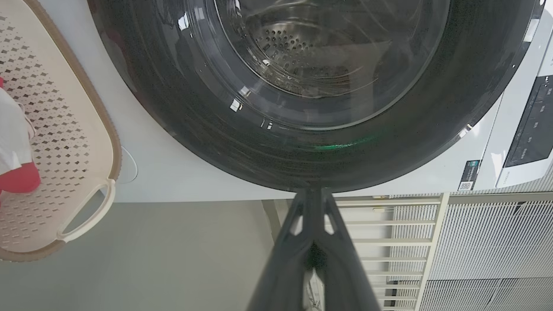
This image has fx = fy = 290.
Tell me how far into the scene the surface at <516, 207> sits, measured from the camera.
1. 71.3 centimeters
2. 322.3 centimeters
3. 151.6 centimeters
3. 151.6 centimeters

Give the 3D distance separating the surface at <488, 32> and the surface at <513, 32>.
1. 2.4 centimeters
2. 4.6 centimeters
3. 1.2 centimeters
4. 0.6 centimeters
1. 2.4 centimeters

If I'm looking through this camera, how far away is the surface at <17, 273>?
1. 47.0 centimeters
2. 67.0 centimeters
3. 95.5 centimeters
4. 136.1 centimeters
1. 47.0 centimeters

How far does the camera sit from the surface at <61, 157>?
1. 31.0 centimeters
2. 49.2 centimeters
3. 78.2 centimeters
2. 49.2 centimeters

